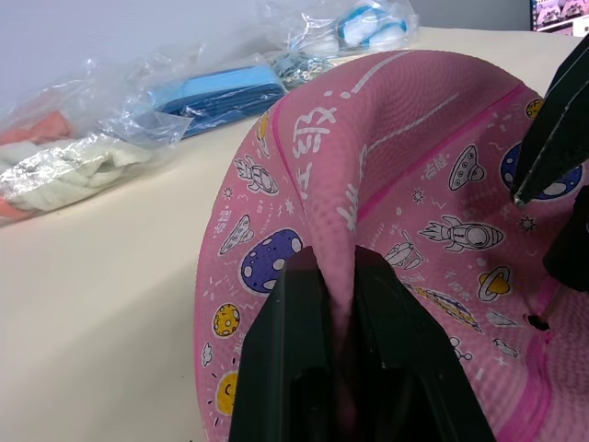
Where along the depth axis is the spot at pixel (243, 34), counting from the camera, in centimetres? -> 65.3 centimetres
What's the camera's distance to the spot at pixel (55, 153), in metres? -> 0.340 metres
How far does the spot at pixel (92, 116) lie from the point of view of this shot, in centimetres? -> 41.9 centimetres
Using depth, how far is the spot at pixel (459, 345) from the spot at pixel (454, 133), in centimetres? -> 8.2 centimetres
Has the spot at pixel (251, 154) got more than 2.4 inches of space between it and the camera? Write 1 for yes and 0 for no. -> 1
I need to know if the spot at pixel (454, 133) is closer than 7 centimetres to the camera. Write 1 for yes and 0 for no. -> 0
